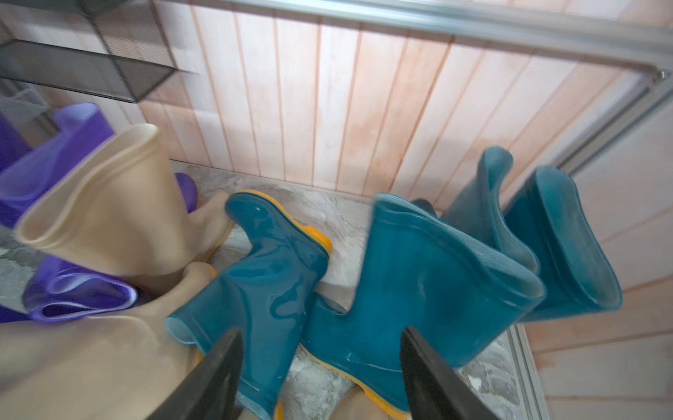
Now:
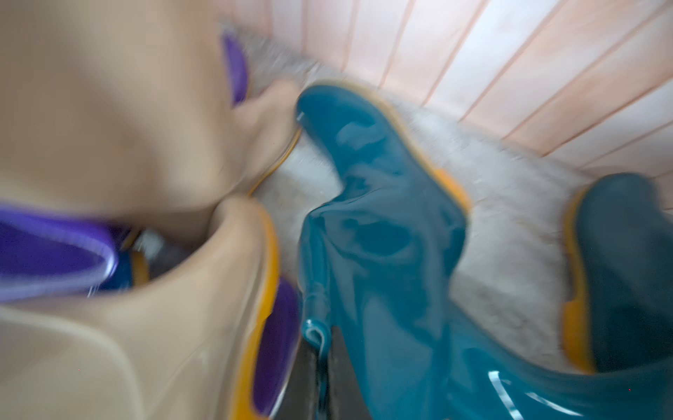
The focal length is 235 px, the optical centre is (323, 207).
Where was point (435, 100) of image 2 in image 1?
[316, 182]
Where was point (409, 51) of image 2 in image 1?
[292, 162]
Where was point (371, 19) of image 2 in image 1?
[266, 150]
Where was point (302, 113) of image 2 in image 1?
[228, 212]
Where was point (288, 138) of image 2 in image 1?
[225, 225]
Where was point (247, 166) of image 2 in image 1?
[200, 245]
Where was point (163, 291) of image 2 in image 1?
[161, 298]
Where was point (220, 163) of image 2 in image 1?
[183, 244]
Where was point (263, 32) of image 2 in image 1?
[205, 165]
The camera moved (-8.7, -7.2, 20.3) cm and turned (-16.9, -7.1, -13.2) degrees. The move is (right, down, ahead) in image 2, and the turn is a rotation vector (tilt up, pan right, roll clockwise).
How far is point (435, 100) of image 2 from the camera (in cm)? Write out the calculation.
Match in image 1: (316, 182)
Lens distortion: small, but non-square pixels can throw off triangulation
Depth by eye ≈ 37.2 cm
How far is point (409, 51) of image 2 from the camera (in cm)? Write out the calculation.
Match in image 1: (292, 162)
Lens distortion: small, but non-square pixels can throw off triangulation
Depth by eye ≈ 33.6 cm
